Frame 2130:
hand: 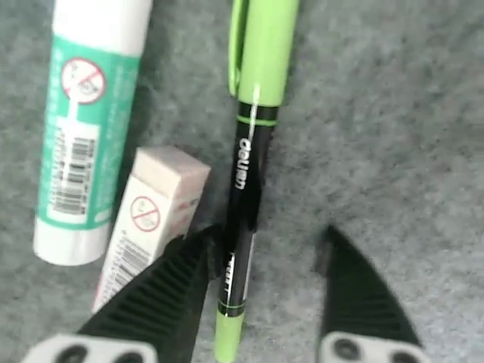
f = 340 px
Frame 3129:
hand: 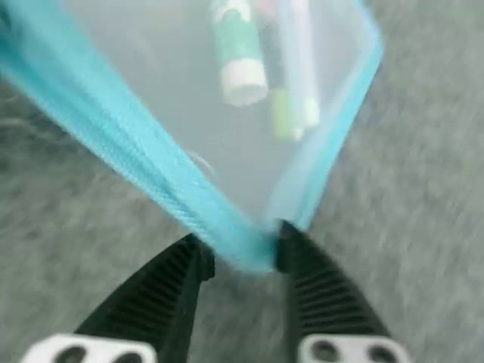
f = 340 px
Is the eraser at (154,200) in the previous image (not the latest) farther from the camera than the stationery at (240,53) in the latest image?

no

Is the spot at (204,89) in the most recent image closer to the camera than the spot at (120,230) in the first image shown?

no

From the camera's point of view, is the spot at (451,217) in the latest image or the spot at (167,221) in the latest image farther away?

the spot at (451,217) in the latest image

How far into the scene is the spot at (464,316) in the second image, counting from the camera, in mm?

~223 millimeters

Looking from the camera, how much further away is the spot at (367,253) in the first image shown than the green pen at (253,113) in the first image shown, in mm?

~29 millimeters

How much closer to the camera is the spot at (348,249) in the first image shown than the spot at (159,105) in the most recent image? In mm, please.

67 millimeters

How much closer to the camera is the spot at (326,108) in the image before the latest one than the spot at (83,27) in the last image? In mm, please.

65 millimeters

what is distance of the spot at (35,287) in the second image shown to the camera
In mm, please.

~142 millimeters

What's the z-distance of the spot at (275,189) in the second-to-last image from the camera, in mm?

~114 millimeters

